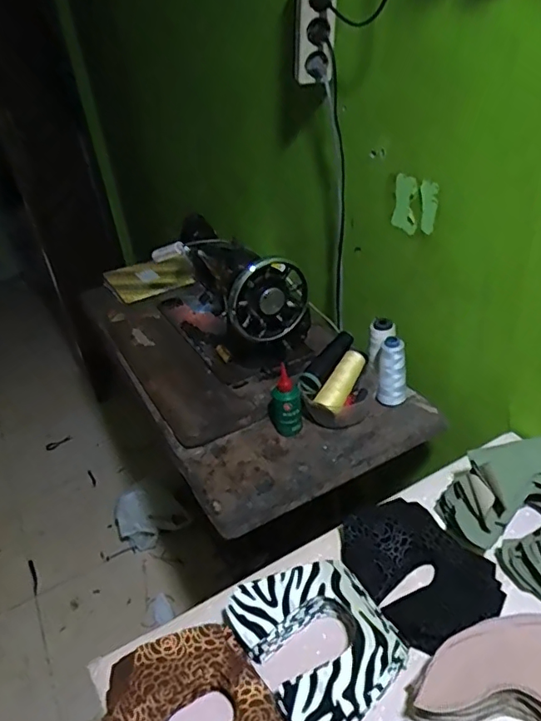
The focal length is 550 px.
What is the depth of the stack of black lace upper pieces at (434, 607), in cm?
61.5
